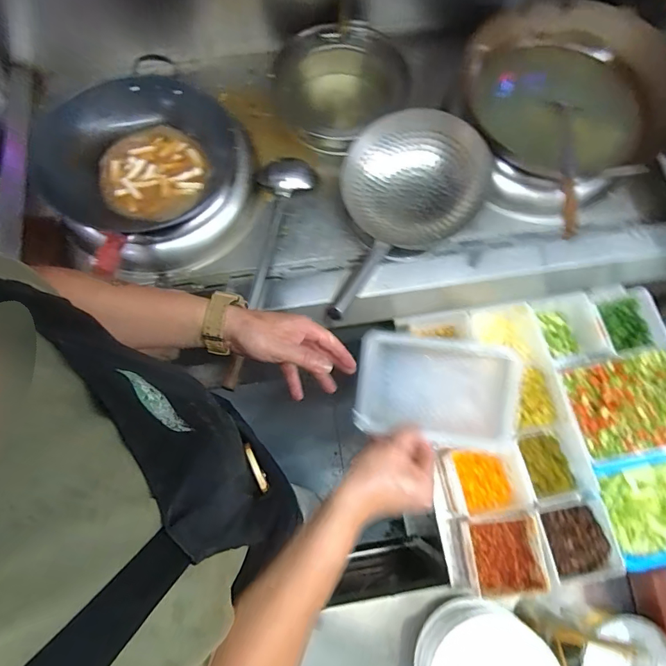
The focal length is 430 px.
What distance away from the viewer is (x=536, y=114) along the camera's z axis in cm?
100.8

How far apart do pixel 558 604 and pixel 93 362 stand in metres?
0.85

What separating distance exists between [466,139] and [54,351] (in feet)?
2.83

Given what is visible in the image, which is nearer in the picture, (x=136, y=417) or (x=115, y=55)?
(x=136, y=417)

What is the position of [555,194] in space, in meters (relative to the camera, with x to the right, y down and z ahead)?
(0.474, -0.294, 0.925)

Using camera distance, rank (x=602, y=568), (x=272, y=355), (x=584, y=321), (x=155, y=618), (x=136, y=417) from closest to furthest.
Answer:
(x=155, y=618) < (x=136, y=417) < (x=272, y=355) < (x=602, y=568) < (x=584, y=321)

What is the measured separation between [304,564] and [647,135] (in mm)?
1069

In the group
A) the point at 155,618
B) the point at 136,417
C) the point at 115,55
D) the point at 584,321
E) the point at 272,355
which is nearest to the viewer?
the point at 155,618

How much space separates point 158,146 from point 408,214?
542mm

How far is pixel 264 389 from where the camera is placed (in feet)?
5.64

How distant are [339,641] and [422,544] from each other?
57.5 centimetres

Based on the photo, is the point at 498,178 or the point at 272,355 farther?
the point at 498,178

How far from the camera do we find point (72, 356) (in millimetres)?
332

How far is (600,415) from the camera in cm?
78.0

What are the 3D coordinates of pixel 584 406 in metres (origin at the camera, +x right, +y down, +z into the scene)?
(0.457, 0.133, 0.789)

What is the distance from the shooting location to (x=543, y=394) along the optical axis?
0.79 m

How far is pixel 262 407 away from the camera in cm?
170.1

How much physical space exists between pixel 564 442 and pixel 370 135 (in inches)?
27.57

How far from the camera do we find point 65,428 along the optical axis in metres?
0.27

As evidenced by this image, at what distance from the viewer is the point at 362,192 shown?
0.92 meters

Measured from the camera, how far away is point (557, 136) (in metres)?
1.01

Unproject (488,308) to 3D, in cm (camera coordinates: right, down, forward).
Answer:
(31.2, -5.0, 87.3)

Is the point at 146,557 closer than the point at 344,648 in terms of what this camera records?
Yes
